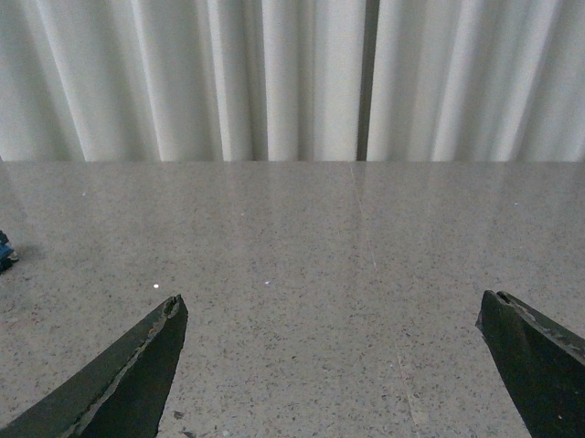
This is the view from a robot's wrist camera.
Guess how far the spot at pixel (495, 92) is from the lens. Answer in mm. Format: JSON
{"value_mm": 624}

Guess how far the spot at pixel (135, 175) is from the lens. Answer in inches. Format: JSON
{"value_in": 23.4}

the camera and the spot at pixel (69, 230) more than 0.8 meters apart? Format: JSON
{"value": false}

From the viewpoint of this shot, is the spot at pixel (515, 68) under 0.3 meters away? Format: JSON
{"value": false}

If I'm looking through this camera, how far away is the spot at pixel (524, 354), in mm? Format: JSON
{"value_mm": 83}

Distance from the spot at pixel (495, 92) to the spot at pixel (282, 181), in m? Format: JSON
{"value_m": 0.404}

